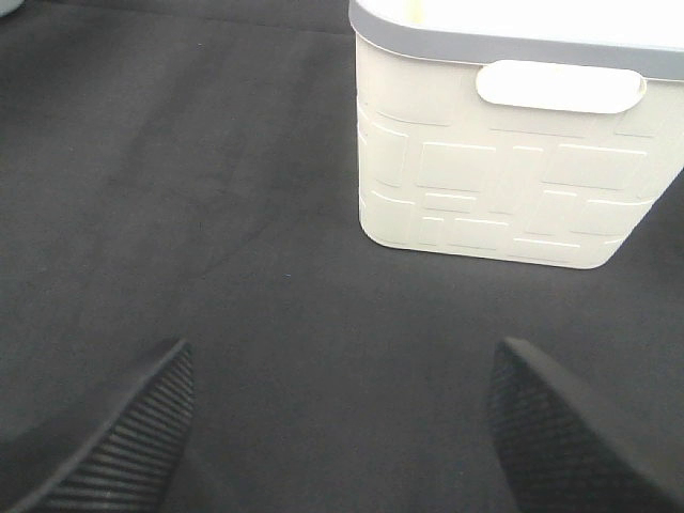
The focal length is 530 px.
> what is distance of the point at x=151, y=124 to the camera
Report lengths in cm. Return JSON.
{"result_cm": 54.0}
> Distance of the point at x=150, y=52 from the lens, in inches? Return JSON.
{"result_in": 24.5}
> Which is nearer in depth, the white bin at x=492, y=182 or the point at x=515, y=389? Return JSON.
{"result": "point at x=515, y=389"}
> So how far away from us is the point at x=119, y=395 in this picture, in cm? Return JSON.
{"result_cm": 9.0}
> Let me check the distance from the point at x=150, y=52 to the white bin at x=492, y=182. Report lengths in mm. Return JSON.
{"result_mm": 450}
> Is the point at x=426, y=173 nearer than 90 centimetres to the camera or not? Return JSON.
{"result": true}
